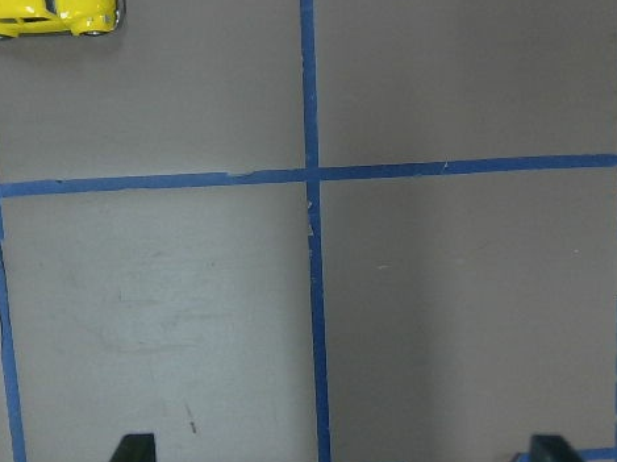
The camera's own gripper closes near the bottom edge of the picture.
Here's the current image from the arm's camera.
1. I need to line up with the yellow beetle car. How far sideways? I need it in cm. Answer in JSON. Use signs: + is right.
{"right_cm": -20.0}
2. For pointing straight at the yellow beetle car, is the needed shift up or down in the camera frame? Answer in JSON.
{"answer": "up"}
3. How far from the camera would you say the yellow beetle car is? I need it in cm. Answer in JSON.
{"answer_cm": 39.8}
